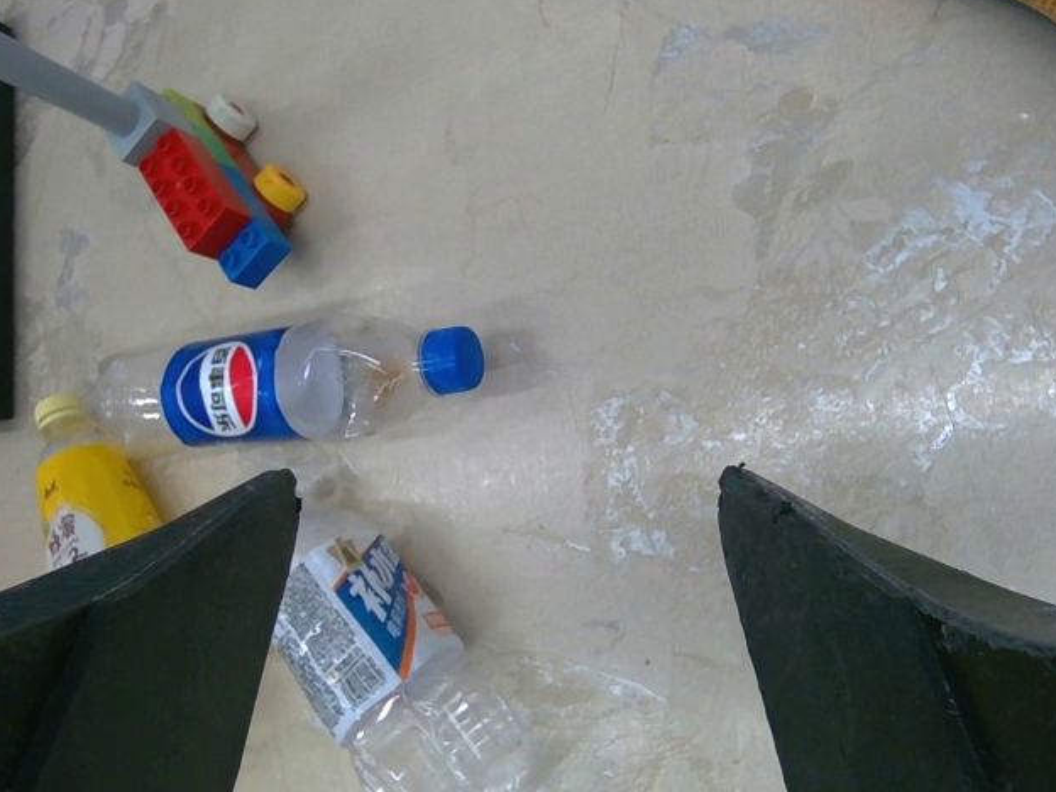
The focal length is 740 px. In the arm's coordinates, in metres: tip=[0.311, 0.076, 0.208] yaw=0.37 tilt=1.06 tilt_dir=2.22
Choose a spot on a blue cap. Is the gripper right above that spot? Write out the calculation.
Blue cap: at (452, 359)
Going straight down, the gripper lands at: (697, 530)
Gap right in the image ≈ -0.093 m
Gap up in the image ≈ 0.073 m
Image right, in the arm's axes = (cos(yaw), sin(yaw)) = (cos(0.37), sin(0.37)) = (0.932, 0.362)
Image up, in the arm's axes = (-sin(yaw), cos(yaw)) = (-0.362, 0.932)
Move = gap right × image right + gap up × image up = -0.093 × (0.932, 0.362) + 0.073 × (-0.362, 0.932) = (-0.113, 0.034) m
New position = tip + move = (0.311, 0.076) + (-0.113, 0.034) = (0.198, 0.110) m
Distance to move = √((-0.113)² + 0.034²) = 0.118 m
Lined up (within 0.02 m)? 0.118 ≥ 0.02, so no
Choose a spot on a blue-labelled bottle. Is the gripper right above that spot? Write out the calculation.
Blue-labelled bottle: at (329, 378)
Going straight down, the gripper lands at: (697, 530)
Gap right in the image ≈ -0.151 m
Gap up in the image ≈ 0.068 m
Image right, in the arm's axes = (cos(yaw), sin(yaw)) = (cos(0.37), sin(0.37)) = (0.932, 0.362)
Image up, in the arm's axes = (-sin(yaw), cos(yaw)) = (-0.362, 0.932)
Move = gap right × image right + gap up × image up = -0.151 × (0.932, 0.362) + 0.068 × (-0.362, 0.932) = (-0.165, 0.009) m
New position = tip + move = (0.311, 0.076) + (-0.165, 0.009) = (0.146, 0.085) m
Distance to move = √((-0.165)² + 0.009²) = 0.165 m
Lined up (within 0.02 m)? 0.165 ≥ 0.02, so no
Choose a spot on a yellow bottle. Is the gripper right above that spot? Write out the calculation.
Yellow bottle: at (93, 503)
Going straight down, the gripper lands at: (697, 530)
Gap right in the image ≈ -0.326 m
Gap up in the image ≈ 0.014 m
Image right, in the arm's axes = (cos(yaw), sin(yaw)) = (cos(0.37), sin(0.37)) = (0.932, 0.362)
Image up, in the arm's axes = (-sin(yaw), cos(yaw)) = (-0.362, 0.932)
Move = gap right × image right + gap up × image up = -0.326 × (0.932, 0.362) + 0.014 × (-0.362, 0.932) = (-0.309, -0.105) m
New position = tip + move = (0.311, 0.076) + (-0.309, -0.105) = (0.002, -0.029) m
Distance to move = √((-0.309)² + (-0.105)²) = 0.326 m
Lined up (within 0.02 m)? 0.326 ≥ 0.02, so no
